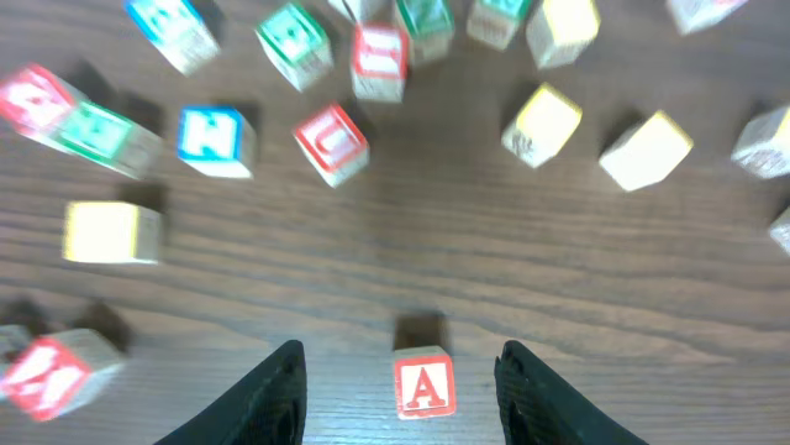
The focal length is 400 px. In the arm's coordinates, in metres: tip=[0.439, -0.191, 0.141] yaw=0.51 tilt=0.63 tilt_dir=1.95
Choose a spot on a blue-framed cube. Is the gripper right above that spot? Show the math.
Blue-framed cube: pixel (212, 136)
Where the gripper would land: (372, 320)
Error right in the picture ≈ -0.090 m
Error up in the picture ≈ 0.099 m
Picture right, in the arm's axes = (cos(yaw), sin(yaw)) = (cos(0.51), sin(0.51)) = (0.873, 0.488)
Picture up, in the arm's axes = (-sin(yaw), cos(yaw)) = (-0.488, 0.873)
Move = error right × picture right + error up × picture up = -0.090 × (0.873, 0.488) + 0.099 × (-0.488, 0.873) = (-0.127, 0.043) m
Target = tip + move = (0.439, -0.191) + (-0.127, 0.043) = (0.312, -0.148) m
Distance to move = √((-0.127)² + 0.043²) = 0.134 m
Lined up (within 0.02 m)? 0.134 ≥ 0.02, so no
